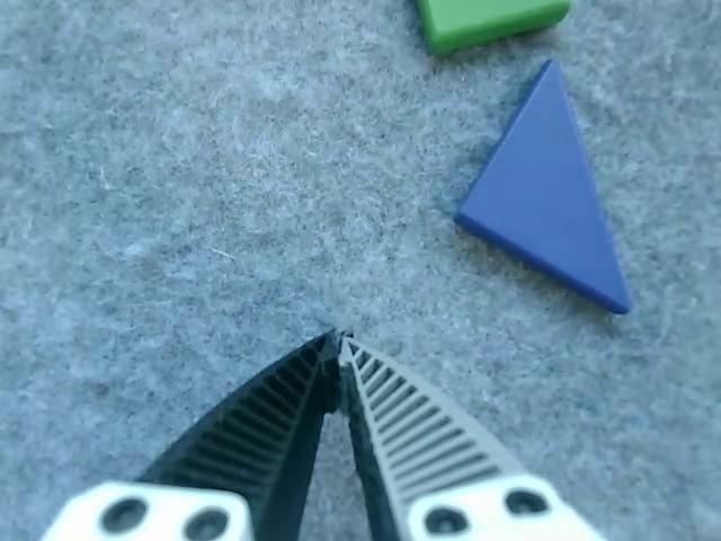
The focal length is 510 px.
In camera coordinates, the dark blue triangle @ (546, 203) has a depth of 12.1 cm.
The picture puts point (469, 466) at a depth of 8.2 cm.
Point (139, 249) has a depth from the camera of 13.5 cm.
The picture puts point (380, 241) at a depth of 13.2 cm.
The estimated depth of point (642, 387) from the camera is 12.6 cm.
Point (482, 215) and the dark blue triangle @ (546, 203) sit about 1.5 cm from each other.
